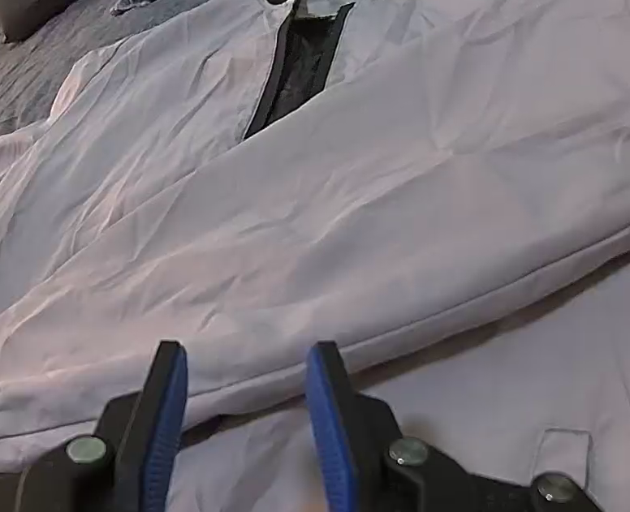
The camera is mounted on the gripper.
| point 481,15 z-depth | 24.4 cm. |
| point 222,160 observed depth | 26.2 cm. |
| distance point 0,172 to point 603,331 | 46.2 cm. |
| lens-to-point 222,174 distance | 25.5 cm. |
| farther from camera (point 603,331 vs point 0,172) | Point 0,172. |
| range to point 607,380 | 13.2 cm. |
